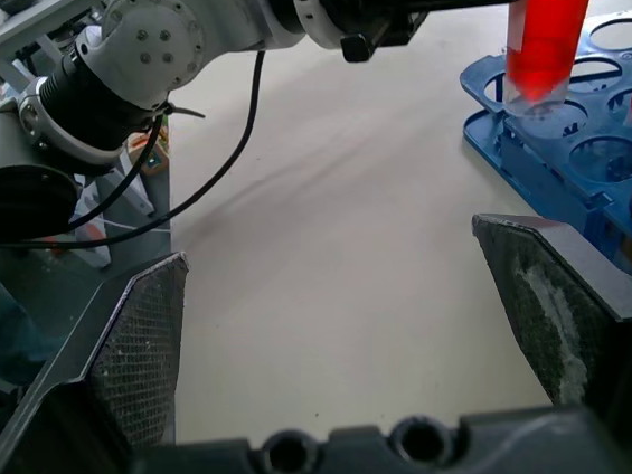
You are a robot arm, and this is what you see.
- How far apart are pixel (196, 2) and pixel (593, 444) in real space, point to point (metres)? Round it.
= 0.23
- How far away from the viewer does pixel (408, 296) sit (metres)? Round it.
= 0.24
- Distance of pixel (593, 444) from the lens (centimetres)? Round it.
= 5
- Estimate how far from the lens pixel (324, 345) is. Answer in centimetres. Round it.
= 23
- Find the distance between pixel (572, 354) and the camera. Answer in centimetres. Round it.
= 7
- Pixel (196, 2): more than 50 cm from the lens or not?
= No
